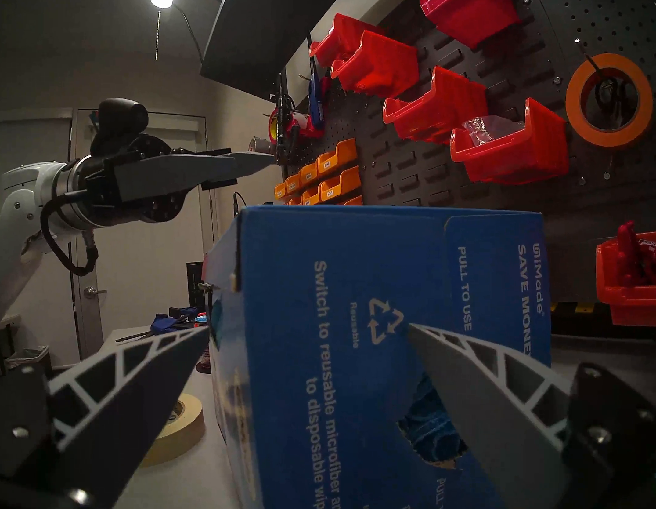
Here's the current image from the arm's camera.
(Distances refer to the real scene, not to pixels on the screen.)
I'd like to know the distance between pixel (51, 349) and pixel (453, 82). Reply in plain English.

A string stretched from pixel (51, 349) to pixel (453, 82) would measure 109.1 in.

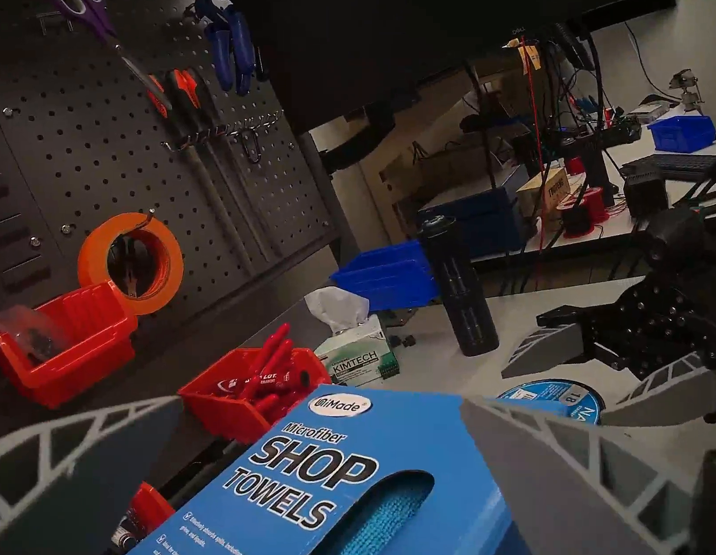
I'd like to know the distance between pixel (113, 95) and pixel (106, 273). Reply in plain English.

A string stretched from pixel (113, 95) to pixel (106, 273) would measure 10.3 in.

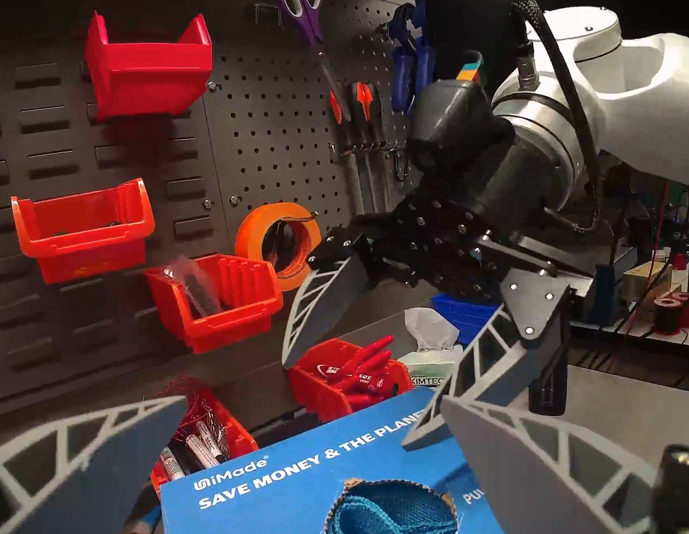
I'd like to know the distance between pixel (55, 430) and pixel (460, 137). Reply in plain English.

A string stretched from pixel (55, 430) to pixel (460, 137) would measure 7.3 in.

